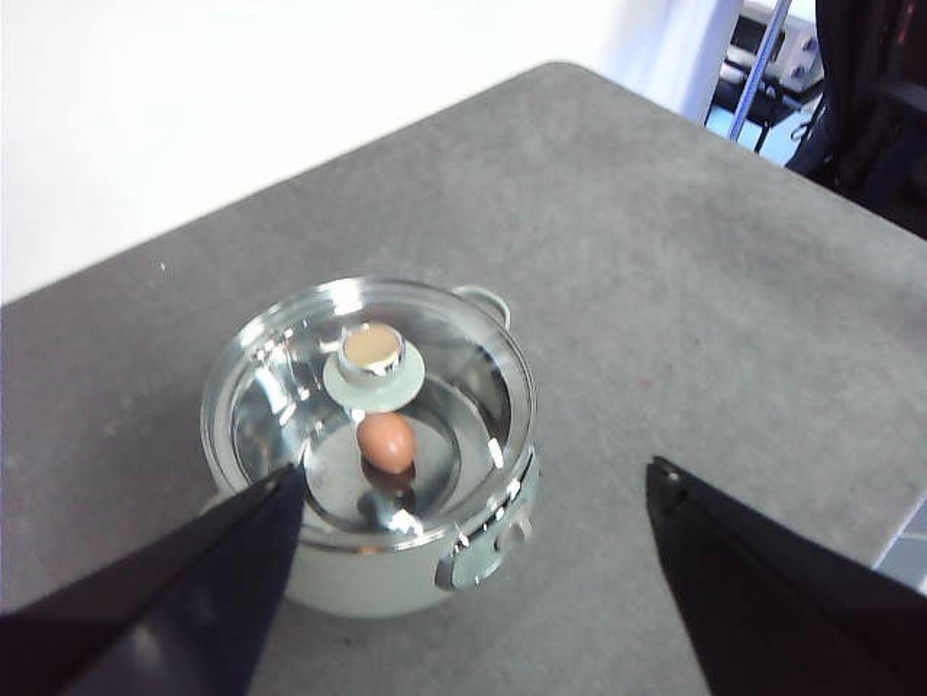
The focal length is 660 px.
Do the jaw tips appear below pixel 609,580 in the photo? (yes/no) no
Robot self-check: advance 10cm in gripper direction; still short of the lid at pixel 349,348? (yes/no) yes
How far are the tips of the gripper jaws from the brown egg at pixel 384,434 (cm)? 40.5cm
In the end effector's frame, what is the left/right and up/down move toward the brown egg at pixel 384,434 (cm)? 7.2cm to the left, 17.8cm down
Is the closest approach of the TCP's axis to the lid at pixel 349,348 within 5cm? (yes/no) no
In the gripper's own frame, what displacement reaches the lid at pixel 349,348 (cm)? 8.5cm to the left, 8.5cm down, 30.5cm forward
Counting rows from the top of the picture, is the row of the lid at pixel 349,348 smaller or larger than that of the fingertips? smaller
